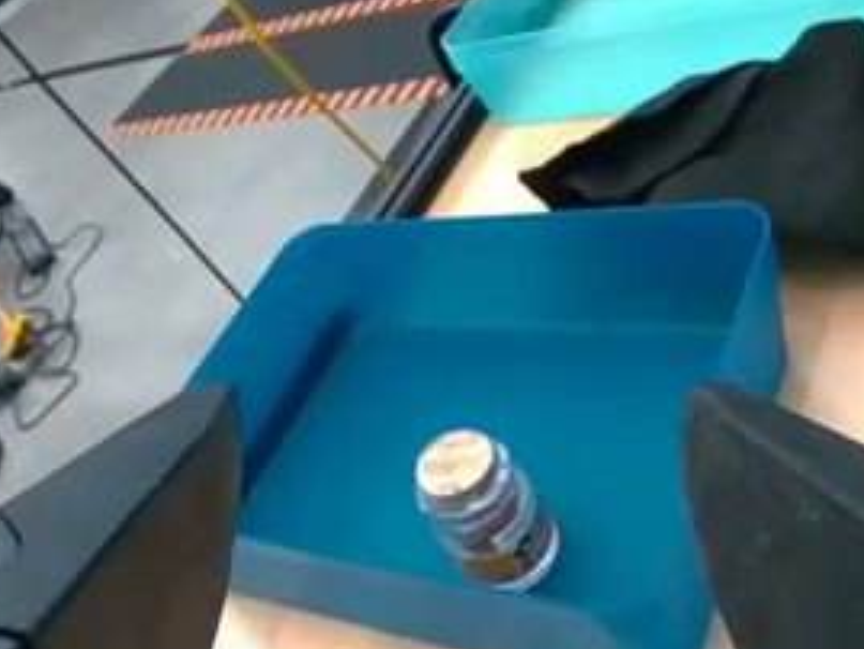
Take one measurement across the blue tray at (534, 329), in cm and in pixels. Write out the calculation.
Actual size ≈ 19.1 cm
Edges: (424, 640), (528, 216)
Size in the image = √((528 − 424)² + (640 − 216)²) = 437 px
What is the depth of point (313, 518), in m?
0.486
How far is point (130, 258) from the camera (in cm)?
291.4
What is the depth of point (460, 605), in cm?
35.3
